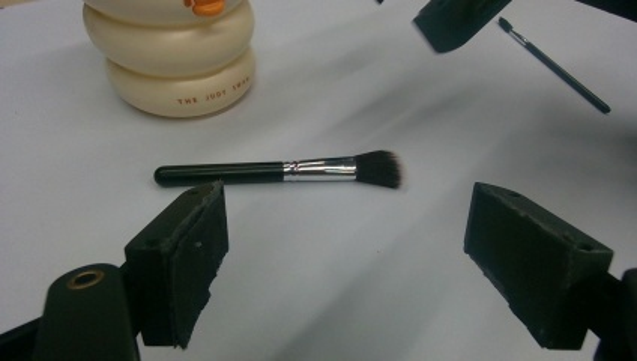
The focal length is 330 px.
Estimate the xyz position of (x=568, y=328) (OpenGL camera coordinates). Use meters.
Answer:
(0.051, -0.030, -0.066)

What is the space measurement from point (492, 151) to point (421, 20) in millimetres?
151

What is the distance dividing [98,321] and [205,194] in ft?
0.128

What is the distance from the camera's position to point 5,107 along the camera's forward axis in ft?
0.714

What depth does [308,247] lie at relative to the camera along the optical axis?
0.591 feet

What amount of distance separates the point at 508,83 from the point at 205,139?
0.281 meters

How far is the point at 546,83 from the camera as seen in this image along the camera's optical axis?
31.8 cm

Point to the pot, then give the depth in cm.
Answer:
(173, 60), 18.9 cm

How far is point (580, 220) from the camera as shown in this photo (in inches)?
8.49

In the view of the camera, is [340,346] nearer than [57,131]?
Yes

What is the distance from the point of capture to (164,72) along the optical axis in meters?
0.196

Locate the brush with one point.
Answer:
(278, 170)

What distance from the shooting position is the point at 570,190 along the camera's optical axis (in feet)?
0.759

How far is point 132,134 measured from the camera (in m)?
0.215

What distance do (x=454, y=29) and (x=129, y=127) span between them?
20.4cm

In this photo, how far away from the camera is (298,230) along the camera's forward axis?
0.610 ft

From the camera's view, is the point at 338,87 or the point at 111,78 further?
the point at 338,87

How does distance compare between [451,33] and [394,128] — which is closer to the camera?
[451,33]

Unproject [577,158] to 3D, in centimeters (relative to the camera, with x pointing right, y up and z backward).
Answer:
(20.3, 1.7, -25.4)
